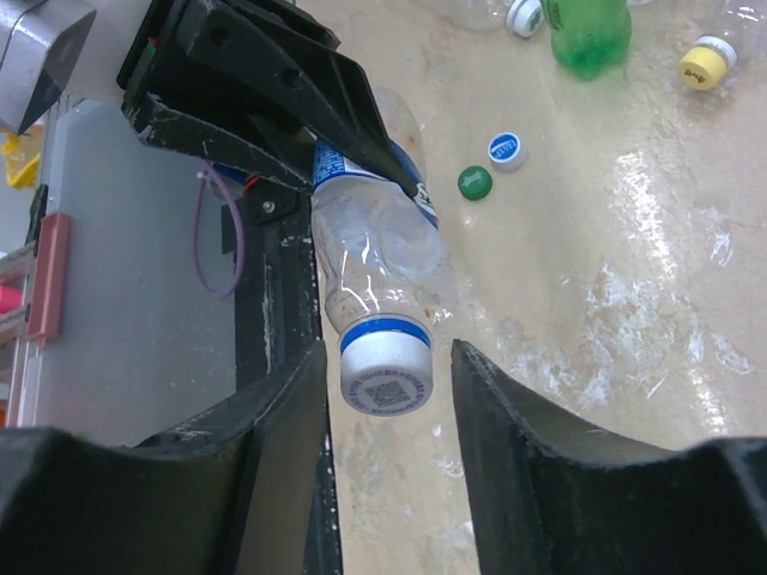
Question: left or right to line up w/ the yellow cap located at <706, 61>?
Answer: right

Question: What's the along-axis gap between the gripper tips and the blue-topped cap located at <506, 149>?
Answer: 275 mm

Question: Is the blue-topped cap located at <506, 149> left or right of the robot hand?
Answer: right

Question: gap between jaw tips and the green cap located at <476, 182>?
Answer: 300 mm

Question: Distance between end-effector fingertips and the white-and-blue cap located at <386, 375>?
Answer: 12 mm

